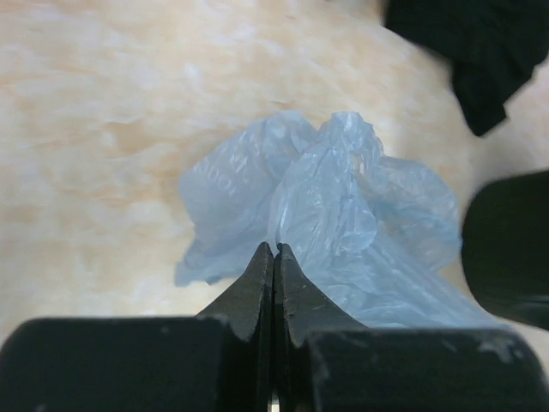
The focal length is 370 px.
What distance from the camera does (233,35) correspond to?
34.6cm

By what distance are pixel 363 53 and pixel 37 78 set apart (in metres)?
0.317

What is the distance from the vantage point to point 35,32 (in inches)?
10.87

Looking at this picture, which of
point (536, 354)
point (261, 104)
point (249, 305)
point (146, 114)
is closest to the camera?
point (536, 354)

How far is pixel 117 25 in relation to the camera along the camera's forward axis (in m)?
0.302

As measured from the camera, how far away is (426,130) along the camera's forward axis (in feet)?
1.457

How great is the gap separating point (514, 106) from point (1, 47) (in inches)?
23.58

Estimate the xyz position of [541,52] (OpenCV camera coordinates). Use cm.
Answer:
(37.9, -21.7, 51.9)

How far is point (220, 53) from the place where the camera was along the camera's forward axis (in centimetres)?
33.9

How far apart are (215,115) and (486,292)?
367mm

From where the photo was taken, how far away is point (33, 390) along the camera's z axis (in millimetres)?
32

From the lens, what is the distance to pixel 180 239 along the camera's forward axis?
12.22 inches

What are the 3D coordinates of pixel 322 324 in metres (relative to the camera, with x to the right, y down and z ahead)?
(0.011, 0.026, 0.081)

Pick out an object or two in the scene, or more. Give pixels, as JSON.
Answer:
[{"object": "bag", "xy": [334, 206]}]

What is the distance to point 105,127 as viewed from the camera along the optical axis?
29.2cm

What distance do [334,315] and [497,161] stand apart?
1.671ft

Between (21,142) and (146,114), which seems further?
(146,114)

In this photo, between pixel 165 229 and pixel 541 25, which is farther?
pixel 541 25
